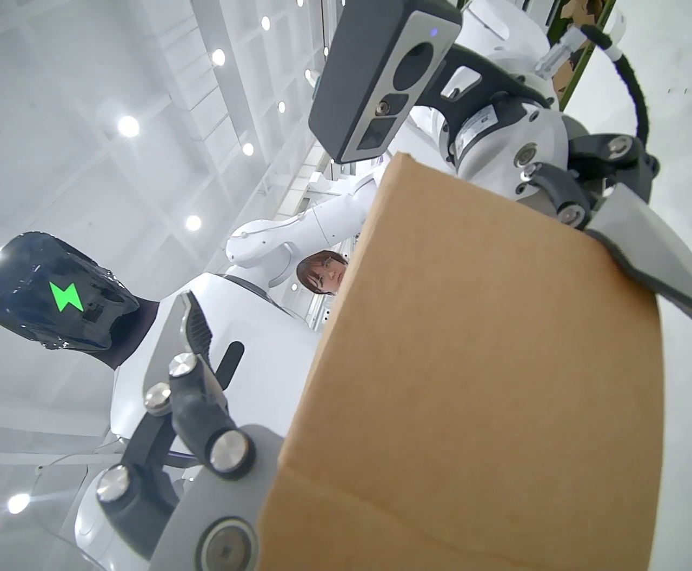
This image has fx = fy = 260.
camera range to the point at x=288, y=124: 5.683 m
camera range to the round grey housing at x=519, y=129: 0.121 m
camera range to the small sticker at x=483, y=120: 0.141 m
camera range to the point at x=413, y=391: 0.051 m
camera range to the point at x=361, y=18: 0.079 m
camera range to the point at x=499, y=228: 0.061 m
